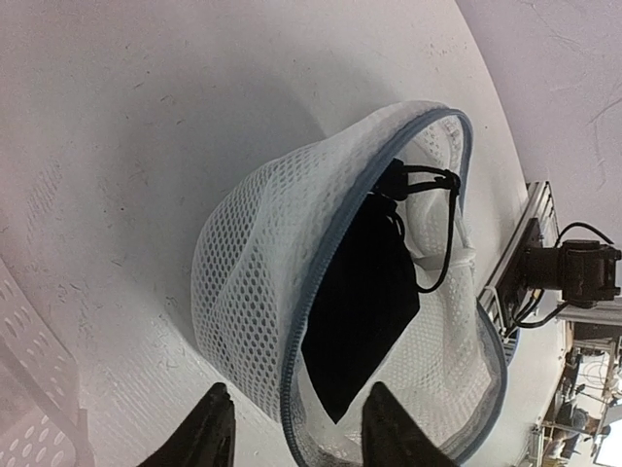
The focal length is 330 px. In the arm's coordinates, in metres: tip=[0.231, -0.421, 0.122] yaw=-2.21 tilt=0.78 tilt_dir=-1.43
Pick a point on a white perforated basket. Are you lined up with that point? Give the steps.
White perforated basket: at (42, 417)
Where the gripper would land if lowered vertically: (199, 333)
Gap right in the image ≈ -0.099 m
Gap up in the image ≈ -0.053 m
Image right, in the arm's axes = (cos(yaw), sin(yaw)) = (cos(-2.21), sin(-2.21)) = (-0.597, -0.803)
Image up, in the arm's axes = (-sin(yaw), cos(yaw)) = (0.803, -0.597)
Move = gap right × image right + gap up × image up = -0.099 × (-0.597, -0.803) + (-0.053) × (0.803, -0.597) = (0.017, 0.111) m
New position = tip + move = (0.231, -0.421) + (0.017, 0.111) = (0.248, -0.310) m
Distance to move = √(0.017² + 0.111²) = 0.112 m
Lined up (within 0.02 m)? 0.112 ≥ 0.02, so no
